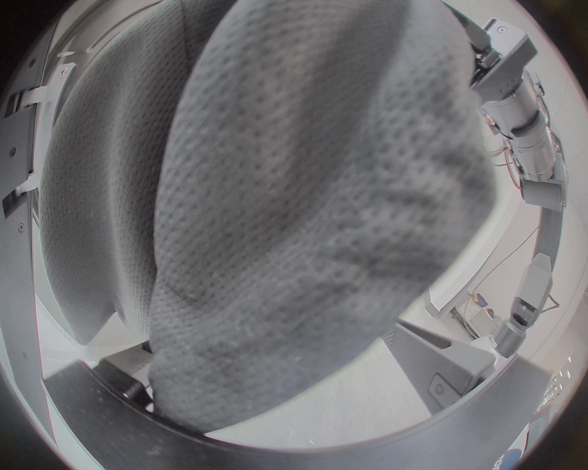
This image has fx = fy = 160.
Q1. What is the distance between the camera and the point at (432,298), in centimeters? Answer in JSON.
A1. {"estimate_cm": 131}

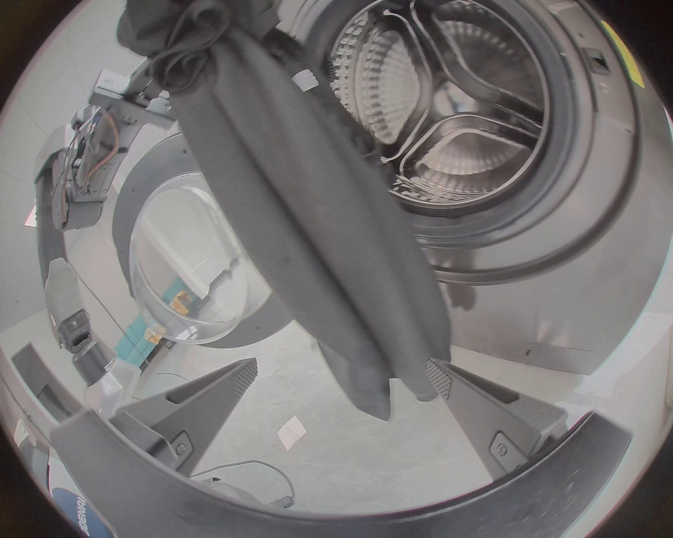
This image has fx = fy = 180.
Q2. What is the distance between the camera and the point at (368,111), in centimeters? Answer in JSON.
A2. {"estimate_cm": 39}

